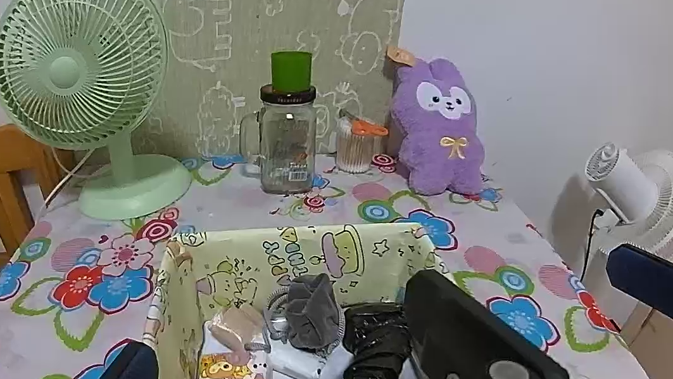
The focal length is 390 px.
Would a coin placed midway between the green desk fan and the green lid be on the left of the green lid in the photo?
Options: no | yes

yes

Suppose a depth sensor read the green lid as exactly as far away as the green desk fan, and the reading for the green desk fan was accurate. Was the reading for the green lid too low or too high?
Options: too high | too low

too low

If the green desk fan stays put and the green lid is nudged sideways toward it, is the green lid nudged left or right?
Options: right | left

left

